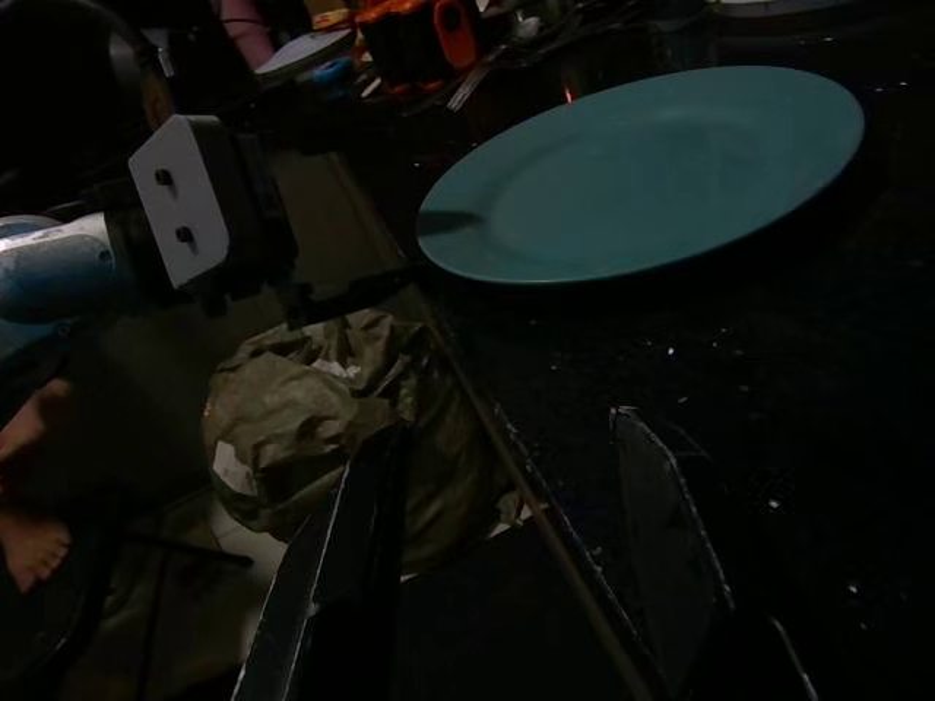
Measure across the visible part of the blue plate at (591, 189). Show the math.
Physical span ≈ 21.4 cm
Edges: (419, 240), (861, 111)
Span in pixels = √((861 - 419)² + (240 - 111)²) = 460 px
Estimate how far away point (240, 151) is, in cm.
23.7
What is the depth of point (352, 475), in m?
0.09
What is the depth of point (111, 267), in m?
0.26
